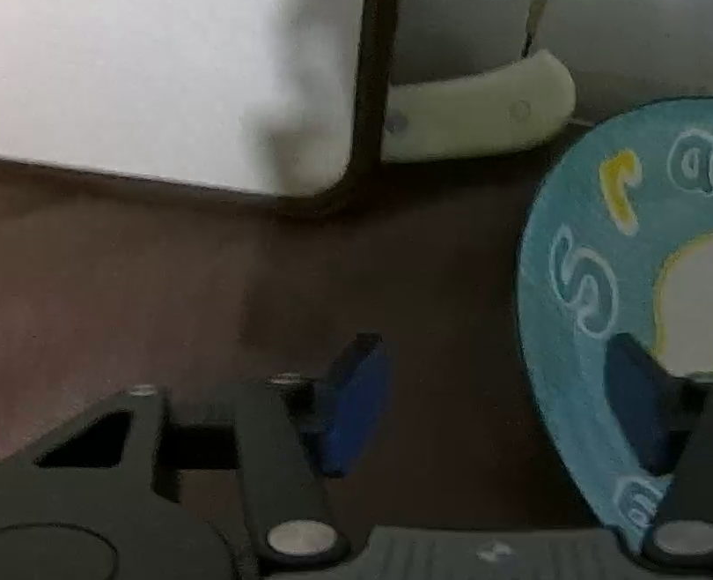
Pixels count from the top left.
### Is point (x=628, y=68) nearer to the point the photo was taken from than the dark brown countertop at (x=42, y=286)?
no

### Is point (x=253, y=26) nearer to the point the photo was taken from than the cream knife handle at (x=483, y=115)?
yes

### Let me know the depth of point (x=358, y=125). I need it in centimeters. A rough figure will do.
Approximately 18 centimeters.

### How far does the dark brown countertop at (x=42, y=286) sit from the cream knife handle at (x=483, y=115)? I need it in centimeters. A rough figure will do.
About 15 centimeters apart.

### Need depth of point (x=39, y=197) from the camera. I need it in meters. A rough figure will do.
It's 0.20 meters away.

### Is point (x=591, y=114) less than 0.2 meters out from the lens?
no

